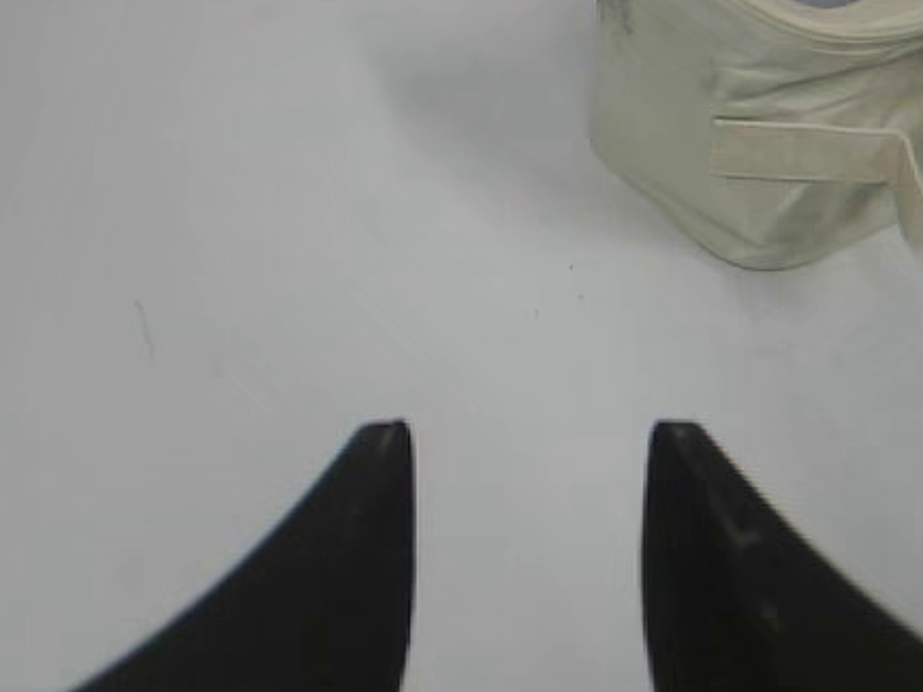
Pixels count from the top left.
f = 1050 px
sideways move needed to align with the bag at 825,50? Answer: right by 11.2 centimetres
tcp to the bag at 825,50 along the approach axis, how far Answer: 27.8 centimetres
